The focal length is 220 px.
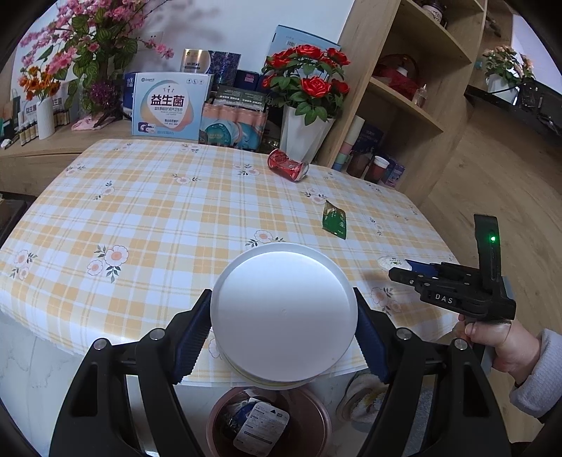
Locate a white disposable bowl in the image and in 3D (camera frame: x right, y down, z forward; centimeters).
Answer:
(283, 313), at (0.2, 3.7, 9.6)

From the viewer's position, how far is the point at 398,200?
28.79 inches

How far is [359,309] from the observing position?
0.323ft

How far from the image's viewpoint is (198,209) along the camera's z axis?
1.206 feet

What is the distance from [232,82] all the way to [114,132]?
0.493 m

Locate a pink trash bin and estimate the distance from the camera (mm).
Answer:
[215, 413], 296 mm

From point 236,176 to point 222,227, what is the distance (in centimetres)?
18.2

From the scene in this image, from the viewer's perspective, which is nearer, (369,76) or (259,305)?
(259,305)

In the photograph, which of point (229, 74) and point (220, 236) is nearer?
point (220, 236)

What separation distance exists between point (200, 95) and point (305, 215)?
516mm

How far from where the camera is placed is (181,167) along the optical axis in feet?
1.493

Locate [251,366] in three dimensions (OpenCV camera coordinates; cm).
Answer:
(-1.2, 5.7, 8.0)

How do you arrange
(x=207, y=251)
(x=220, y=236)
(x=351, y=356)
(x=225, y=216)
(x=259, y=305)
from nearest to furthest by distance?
(x=259, y=305) → (x=351, y=356) → (x=207, y=251) → (x=220, y=236) → (x=225, y=216)

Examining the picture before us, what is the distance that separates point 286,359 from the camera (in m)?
0.085

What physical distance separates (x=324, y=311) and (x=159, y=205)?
353mm

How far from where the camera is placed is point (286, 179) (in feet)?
1.805

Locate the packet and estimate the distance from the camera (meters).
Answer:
(390,262), 0.274 meters

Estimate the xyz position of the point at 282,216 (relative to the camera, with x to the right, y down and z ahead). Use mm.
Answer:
(5, -33, 423)

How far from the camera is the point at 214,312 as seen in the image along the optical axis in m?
0.093

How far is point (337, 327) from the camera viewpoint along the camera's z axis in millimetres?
94
